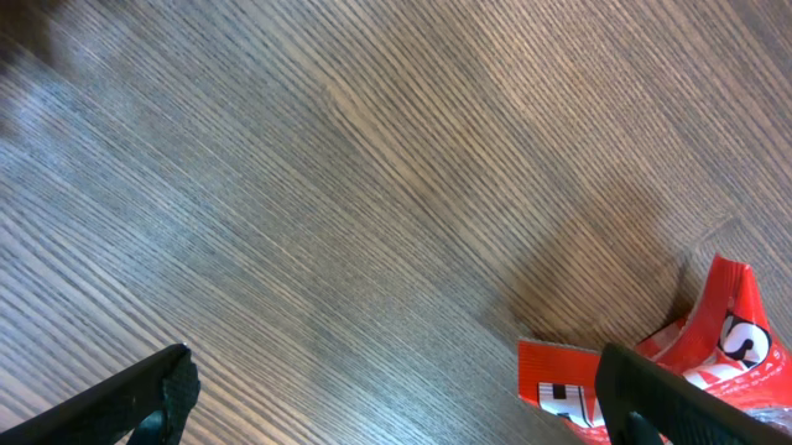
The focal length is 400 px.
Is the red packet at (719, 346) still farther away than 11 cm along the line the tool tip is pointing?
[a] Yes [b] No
b
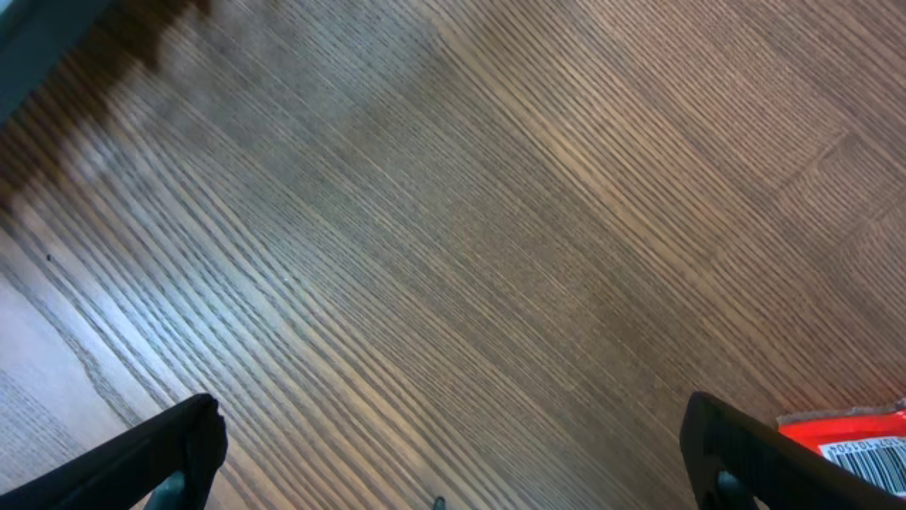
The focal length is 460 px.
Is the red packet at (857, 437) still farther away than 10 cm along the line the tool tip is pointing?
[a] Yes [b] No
b
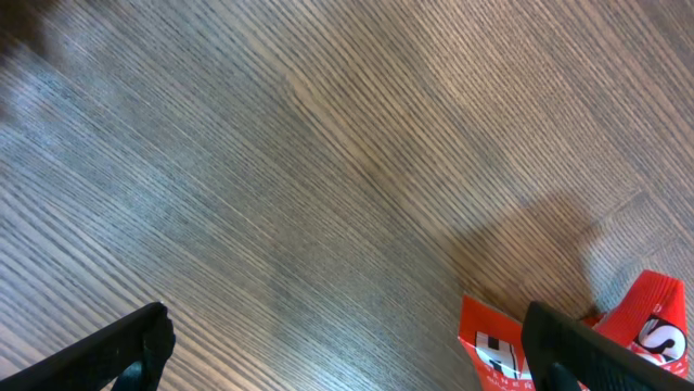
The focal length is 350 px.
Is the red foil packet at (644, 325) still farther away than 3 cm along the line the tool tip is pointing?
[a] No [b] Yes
b
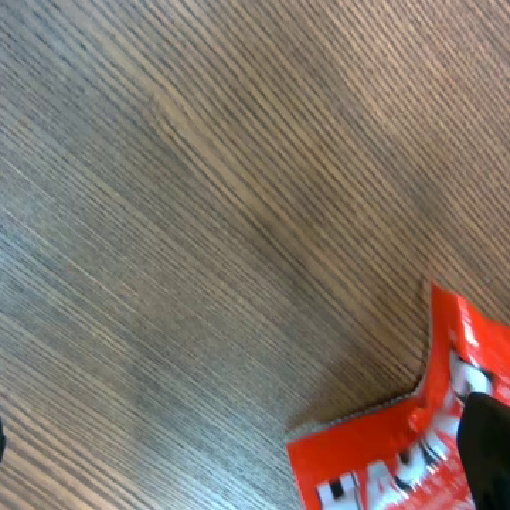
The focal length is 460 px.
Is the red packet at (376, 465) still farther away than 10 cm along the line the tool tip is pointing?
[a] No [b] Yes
a
